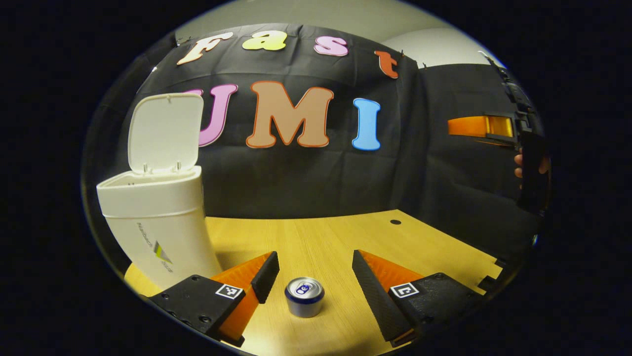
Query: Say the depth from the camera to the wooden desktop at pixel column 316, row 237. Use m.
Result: approx. 0.499 m
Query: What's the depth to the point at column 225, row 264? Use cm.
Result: approx. 29.8 cm
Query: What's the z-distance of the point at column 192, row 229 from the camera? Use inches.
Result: approx. 6.0 in
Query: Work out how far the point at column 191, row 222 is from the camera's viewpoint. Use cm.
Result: approx. 15.0 cm
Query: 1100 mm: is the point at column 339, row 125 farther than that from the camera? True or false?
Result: false
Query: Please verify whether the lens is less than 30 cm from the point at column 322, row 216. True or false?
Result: false
